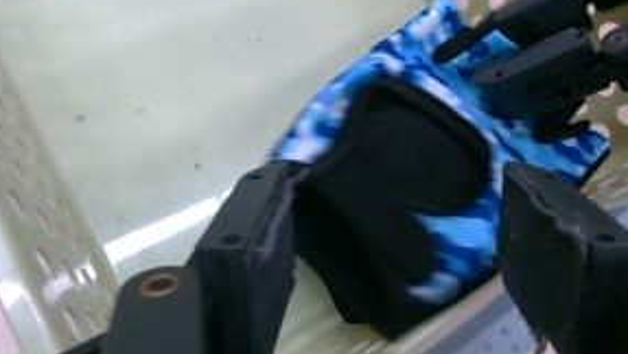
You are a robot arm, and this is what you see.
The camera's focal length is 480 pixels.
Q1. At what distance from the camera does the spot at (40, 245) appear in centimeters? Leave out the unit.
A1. 11.8

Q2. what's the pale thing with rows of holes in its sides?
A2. it's a plastic bin or basket.

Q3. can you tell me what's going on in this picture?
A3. a piece of fabric with black and blue patterned areas is lying in a pale plastic bin with holes in its sides. black gripper parts reach in from the bottom and the top right. the fabric looks a bit blurry.

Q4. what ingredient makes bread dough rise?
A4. usually yeast

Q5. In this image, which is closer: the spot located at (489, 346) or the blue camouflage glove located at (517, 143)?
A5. spot located at (489, 346)

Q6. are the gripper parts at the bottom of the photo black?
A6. yes, they're black.

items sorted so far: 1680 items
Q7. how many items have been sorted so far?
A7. 1680 items have been sorted so far.

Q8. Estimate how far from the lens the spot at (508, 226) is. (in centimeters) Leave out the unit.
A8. 8.9

